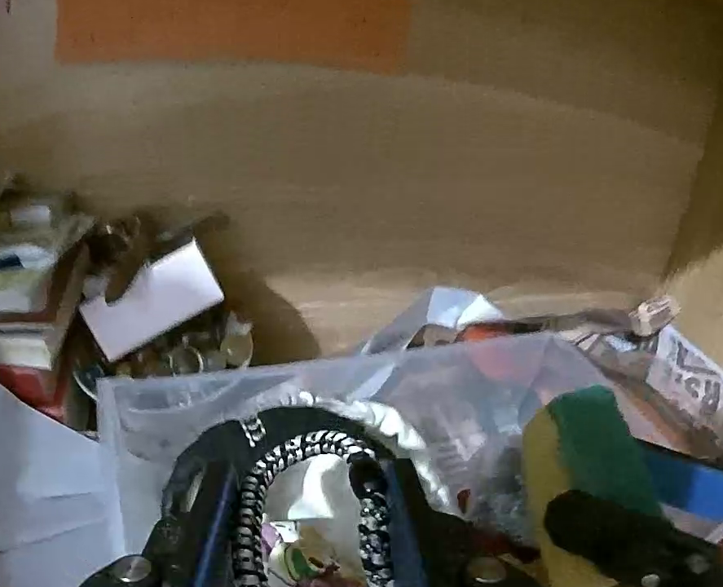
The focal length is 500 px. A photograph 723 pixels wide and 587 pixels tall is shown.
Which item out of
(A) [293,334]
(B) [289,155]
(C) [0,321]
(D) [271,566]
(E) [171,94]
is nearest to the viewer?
(D) [271,566]

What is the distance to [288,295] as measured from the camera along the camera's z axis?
1.146 feet

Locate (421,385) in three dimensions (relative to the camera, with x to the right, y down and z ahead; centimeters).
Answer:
(3.3, 5.0, 27.0)

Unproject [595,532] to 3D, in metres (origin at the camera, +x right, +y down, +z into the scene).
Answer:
(0.065, 0.062, 0.113)

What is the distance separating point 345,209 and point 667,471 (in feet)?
0.817

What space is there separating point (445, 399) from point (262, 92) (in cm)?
22.2

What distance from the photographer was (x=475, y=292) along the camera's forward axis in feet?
1.264

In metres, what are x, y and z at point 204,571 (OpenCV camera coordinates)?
(-0.027, 0.048, 0.074)

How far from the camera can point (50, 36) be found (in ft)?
0.702

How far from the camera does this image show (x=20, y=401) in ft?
0.652

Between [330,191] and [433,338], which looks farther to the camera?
[433,338]

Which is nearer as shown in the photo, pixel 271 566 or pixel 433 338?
pixel 271 566

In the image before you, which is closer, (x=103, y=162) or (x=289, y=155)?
(x=103, y=162)

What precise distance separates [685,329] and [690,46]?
26.8 centimetres

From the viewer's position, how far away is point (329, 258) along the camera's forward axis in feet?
1.132

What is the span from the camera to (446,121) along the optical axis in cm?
31.7

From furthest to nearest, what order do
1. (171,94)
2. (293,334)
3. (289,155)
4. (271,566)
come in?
(293,334)
(289,155)
(171,94)
(271,566)

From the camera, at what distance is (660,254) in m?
0.438

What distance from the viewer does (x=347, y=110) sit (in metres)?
0.295

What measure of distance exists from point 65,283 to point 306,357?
0.200 m

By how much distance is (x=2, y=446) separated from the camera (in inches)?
7.13

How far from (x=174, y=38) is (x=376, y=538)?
26.5 cm

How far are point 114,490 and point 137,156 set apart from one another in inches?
7.94
